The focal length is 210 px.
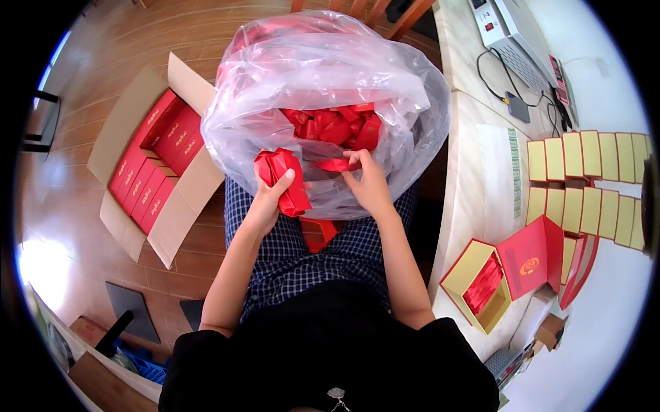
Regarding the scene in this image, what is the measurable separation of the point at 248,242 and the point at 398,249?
0.26 m

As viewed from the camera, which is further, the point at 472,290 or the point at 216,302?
the point at 472,290

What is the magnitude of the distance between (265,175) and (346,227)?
0.910ft

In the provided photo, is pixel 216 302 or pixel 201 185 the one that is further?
pixel 201 185

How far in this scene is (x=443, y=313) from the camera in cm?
38.1

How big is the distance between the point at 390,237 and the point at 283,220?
0.24 meters

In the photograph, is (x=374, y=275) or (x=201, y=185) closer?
(x=374, y=275)

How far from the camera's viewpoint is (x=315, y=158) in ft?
1.71

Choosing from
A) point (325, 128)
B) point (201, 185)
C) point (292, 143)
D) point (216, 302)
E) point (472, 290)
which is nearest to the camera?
point (216, 302)

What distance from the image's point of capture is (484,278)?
0.33 meters

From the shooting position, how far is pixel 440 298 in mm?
375

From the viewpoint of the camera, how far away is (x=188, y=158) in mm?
735

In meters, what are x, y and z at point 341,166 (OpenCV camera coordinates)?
(0.009, -0.076, 0.391)

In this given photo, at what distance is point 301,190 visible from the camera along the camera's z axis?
1.235ft

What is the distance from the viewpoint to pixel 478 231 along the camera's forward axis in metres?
0.38

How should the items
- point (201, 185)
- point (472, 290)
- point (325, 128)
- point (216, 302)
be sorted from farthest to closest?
1. point (201, 185)
2. point (325, 128)
3. point (472, 290)
4. point (216, 302)

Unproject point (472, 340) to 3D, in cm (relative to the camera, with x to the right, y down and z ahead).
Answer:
(42.2, 41.7, 45.9)

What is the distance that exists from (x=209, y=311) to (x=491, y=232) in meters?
0.60

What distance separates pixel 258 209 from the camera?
0.32 m

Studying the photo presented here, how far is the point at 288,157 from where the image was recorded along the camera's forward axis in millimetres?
346

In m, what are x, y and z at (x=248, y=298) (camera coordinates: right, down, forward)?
(-0.184, 0.190, 0.383)

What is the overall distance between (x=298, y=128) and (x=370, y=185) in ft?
0.86

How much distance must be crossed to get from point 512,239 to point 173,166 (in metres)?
1.14
